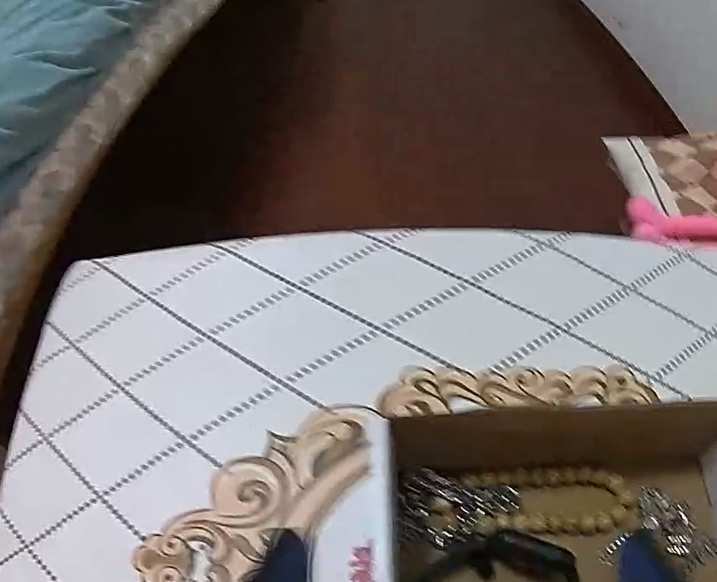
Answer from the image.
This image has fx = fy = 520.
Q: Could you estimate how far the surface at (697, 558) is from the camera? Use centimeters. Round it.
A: 19 centimeters.
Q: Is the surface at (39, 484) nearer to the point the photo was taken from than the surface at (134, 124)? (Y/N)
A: Y.
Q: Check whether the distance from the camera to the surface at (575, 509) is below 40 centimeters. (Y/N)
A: Y.
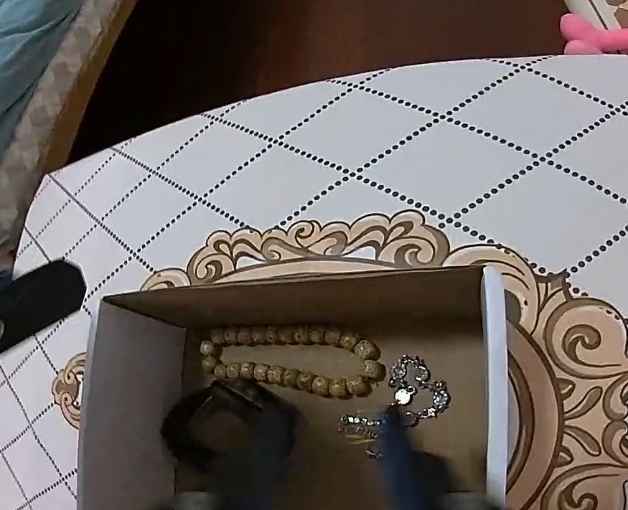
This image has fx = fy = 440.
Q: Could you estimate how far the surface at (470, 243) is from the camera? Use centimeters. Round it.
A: 21 centimeters.
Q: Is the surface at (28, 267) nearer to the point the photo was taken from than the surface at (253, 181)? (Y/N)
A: N.
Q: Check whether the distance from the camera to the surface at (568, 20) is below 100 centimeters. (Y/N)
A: Y.
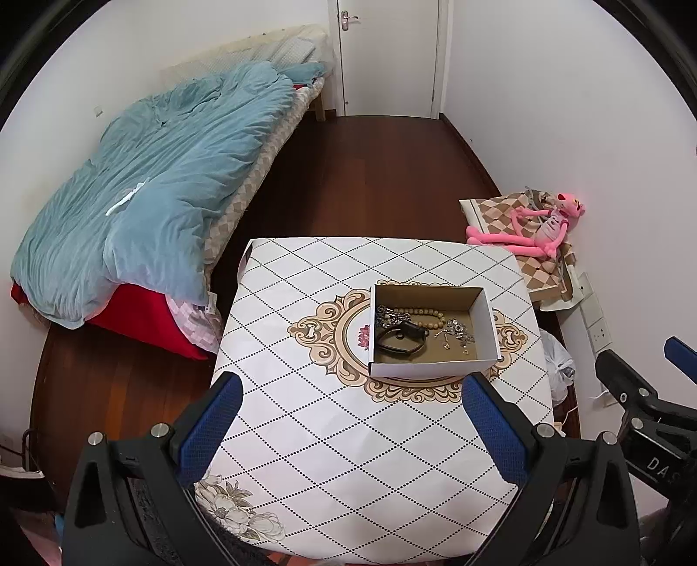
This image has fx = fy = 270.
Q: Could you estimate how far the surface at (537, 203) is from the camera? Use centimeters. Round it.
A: 82 centimeters.
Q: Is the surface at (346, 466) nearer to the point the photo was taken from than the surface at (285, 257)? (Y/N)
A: Y.
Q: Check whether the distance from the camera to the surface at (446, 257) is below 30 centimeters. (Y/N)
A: N.
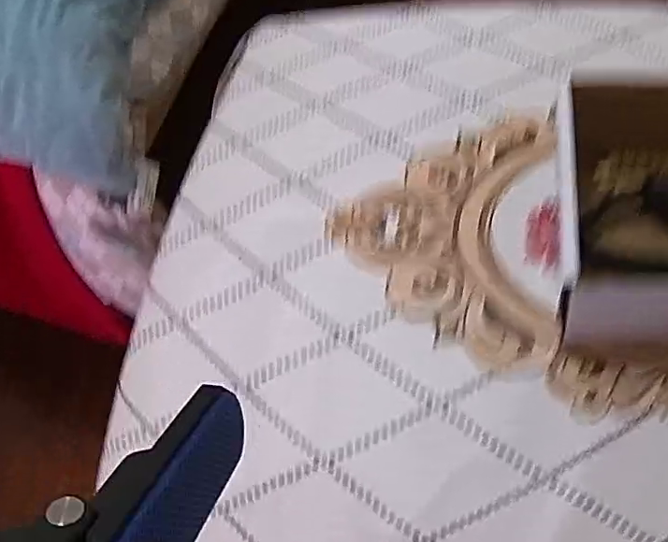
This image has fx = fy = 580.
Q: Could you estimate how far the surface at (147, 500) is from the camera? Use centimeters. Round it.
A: 8 centimeters.
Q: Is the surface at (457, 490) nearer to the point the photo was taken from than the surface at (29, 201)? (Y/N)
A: Y.
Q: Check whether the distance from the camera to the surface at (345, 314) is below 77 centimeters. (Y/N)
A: Y.
